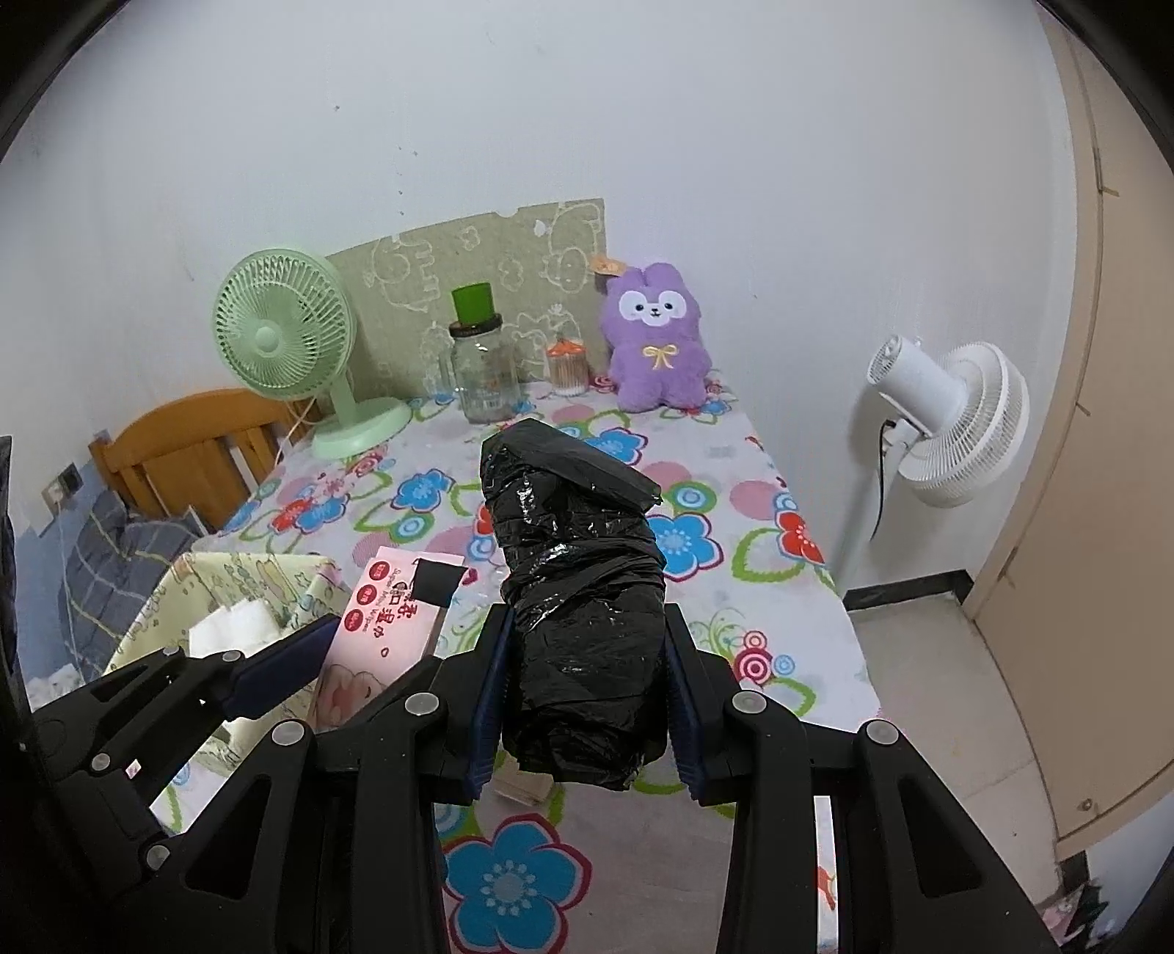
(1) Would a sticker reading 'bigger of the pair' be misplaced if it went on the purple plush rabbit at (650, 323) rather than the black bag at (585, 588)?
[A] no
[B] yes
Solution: A
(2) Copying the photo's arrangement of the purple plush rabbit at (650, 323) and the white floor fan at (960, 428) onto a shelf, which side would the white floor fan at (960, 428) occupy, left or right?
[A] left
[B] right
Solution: B
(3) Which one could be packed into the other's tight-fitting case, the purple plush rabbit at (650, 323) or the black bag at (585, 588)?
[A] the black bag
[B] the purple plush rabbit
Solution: A
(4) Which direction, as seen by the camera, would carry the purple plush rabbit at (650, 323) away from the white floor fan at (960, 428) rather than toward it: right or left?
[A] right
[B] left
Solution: B
